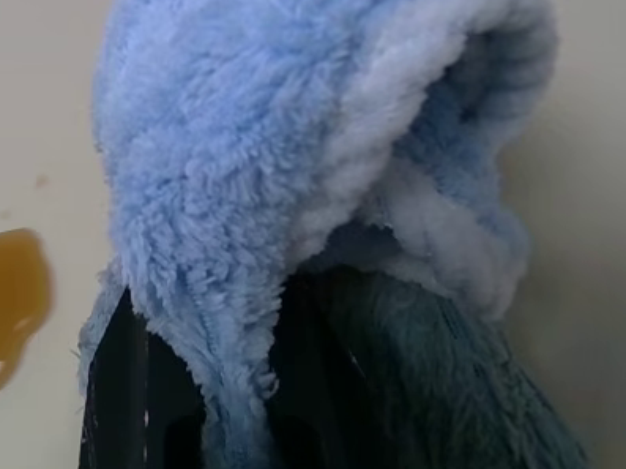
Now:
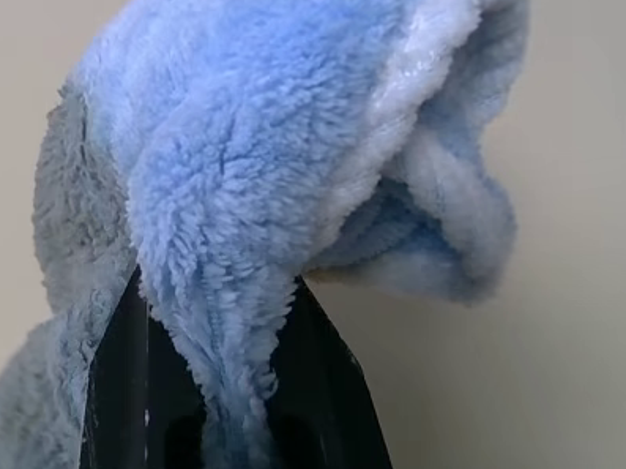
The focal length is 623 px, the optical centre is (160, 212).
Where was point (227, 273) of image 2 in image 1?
moved
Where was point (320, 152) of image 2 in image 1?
moved
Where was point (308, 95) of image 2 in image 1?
moved
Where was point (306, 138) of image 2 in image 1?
moved
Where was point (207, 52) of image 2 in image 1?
moved
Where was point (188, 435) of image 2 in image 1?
on the gripper
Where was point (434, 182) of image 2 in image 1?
moved
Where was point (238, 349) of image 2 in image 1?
moved
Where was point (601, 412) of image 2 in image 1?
out of view
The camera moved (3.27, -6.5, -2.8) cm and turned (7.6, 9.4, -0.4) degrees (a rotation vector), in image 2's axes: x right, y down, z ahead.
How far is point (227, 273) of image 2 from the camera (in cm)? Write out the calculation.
Same point in image 1: it moved, so can't triangulate
Estimated depth ≈ 8.2 cm
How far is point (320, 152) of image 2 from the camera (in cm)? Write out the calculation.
Same point in image 1: it moved, so can't triangulate
Estimated depth ≈ 8.0 cm
